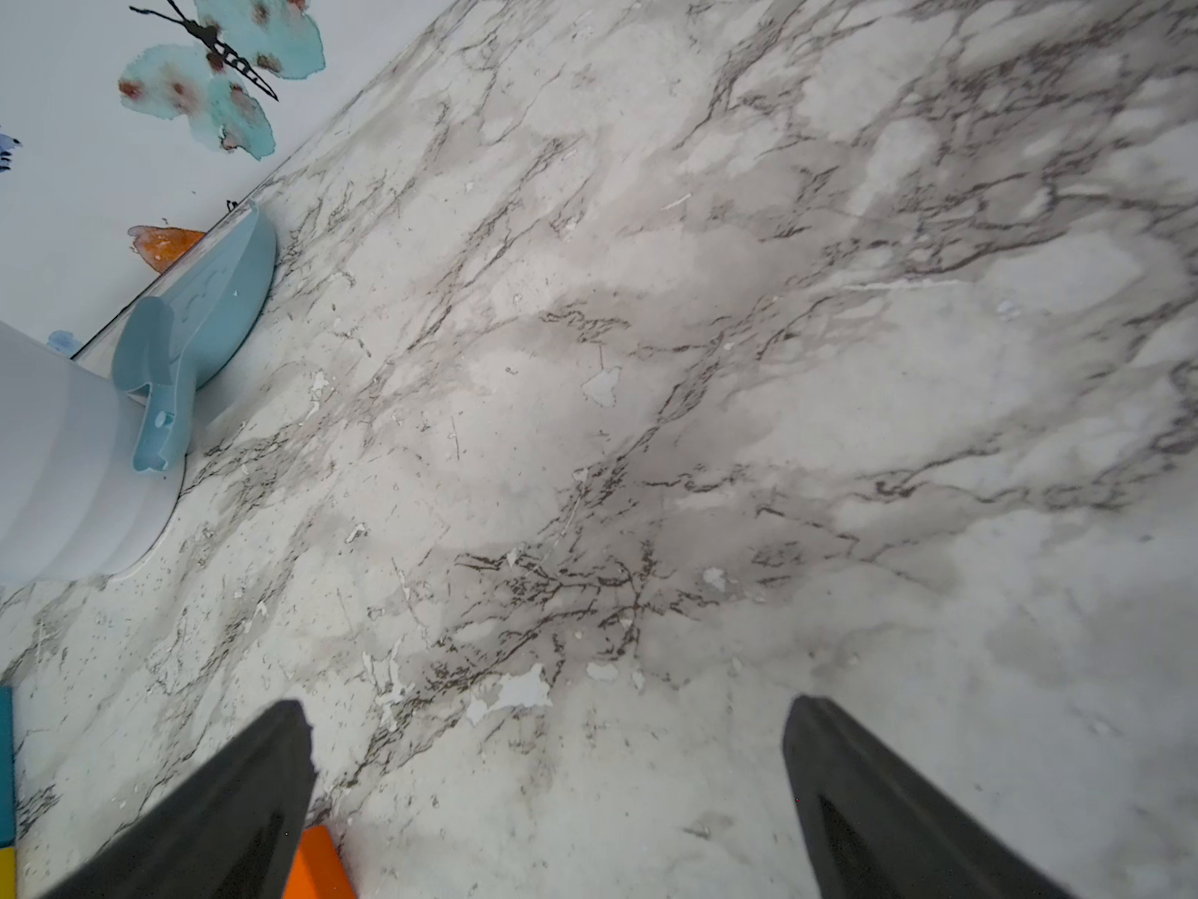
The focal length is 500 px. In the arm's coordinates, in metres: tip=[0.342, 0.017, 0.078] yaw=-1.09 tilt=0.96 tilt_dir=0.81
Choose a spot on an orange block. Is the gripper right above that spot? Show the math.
Orange block: pixel (322, 863)
Going straight down, the gripper lands at: (639, 718)
Gap right in the picture ≈ -0.113 m
Gap up in the picture ≈ -0.046 m
Picture right, in the arm's axes = (cos(yaw), sin(yaw)) = (cos(-1.09), sin(-1.09)) = (0.462, -0.887)
Picture up, in the arm's axes = (-sin(yaw), cos(yaw)) = (0.887, 0.462)
Move = gap right × picture right + gap up × picture up = -0.113 × (0.462, -0.887) + (-0.046) × (0.887, 0.462) = (-0.093, 0.079) m
Goal = tip + move = (0.342, 0.017) + (-0.093, 0.079) = (0.249, 0.096) m
Length of the move = √((-0.093)² + 0.079²) = 0.122 m
Lined up (within 0.02 m)? 0.122 ≥ 0.02, so no
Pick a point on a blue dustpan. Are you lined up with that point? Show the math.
Blue dustpan: pixel (172, 332)
Going straight down, the gripper lands at: (639, 718)
Gap right in the picture ≈ -0.328 m
Gap up in the picture ≈ 0.226 m
Picture right, in the arm's axes = (cos(yaw), sin(yaw)) = (cos(-1.09), sin(-1.09)) = (0.462, -0.887)
Picture up, in the arm's axes = (-sin(yaw), cos(yaw)) = (0.887, 0.462)
Move = gap right × picture right + gap up × picture up = -0.328 × (0.462, -0.887) + 0.226 × (0.887, 0.462) = (0.049, 0.395) m
Goal = tip + move = (0.342, 0.017) + (0.049, 0.395) = (0.391, 0.412) m
Length of the move = √(0.049² + 0.395²) = 0.398 m
Lined up (within 0.02 m)? 0.398 ≥ 0.02, so no
